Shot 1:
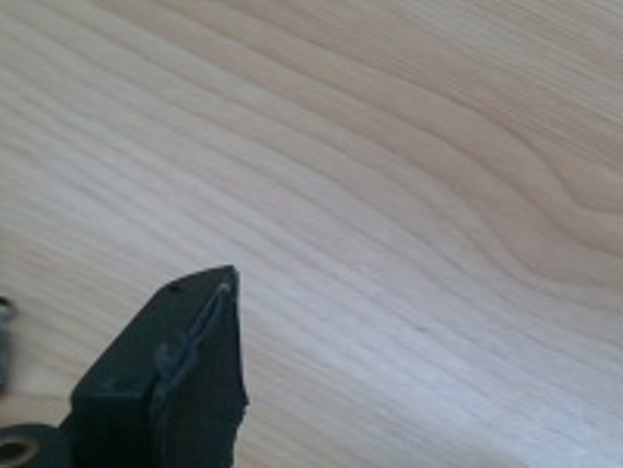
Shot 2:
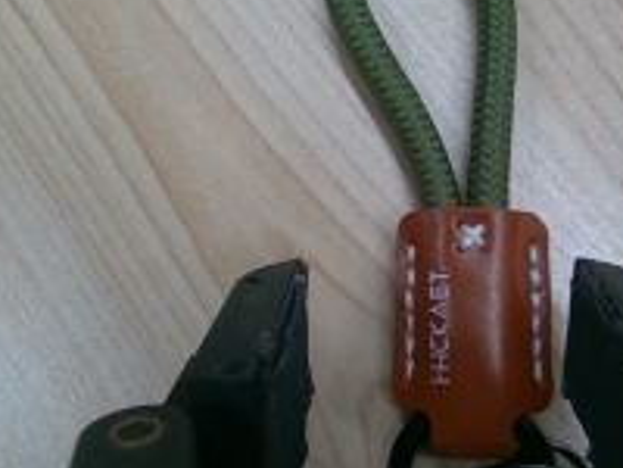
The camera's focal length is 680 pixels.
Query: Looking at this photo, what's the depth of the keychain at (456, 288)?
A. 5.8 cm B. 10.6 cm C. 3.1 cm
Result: B.
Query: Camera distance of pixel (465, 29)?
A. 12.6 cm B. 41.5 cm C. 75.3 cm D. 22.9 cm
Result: A.
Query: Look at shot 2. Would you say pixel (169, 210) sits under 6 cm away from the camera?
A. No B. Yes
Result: A.
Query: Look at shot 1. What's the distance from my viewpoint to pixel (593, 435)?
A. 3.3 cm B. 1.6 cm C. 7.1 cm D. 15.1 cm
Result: D.
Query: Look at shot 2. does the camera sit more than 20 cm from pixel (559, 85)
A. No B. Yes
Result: A.
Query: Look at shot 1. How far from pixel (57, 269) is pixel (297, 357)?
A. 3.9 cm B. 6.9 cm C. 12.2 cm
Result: B.
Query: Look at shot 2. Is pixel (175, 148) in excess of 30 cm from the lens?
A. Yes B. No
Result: B.
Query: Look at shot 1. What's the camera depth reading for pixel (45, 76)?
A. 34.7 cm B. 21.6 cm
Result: B.
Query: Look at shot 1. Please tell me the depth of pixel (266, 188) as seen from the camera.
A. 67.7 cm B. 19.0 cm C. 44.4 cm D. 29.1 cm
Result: B.
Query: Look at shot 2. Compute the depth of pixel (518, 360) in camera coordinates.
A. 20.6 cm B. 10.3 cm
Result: B.
